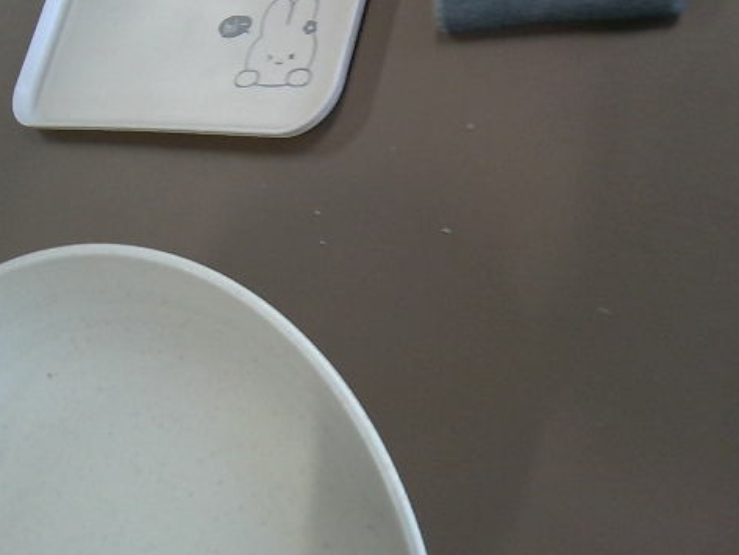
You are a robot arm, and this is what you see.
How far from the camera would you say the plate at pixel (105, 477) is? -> Around 20.4 cm.
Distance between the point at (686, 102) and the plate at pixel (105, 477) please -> 27.4 cm or so.
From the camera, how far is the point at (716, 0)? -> Roughly 31.9 cm from the viewpoint.
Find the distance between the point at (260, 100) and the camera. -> Its depth is about 44.1 cm.
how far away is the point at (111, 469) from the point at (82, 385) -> Looks like 2.5 cm.
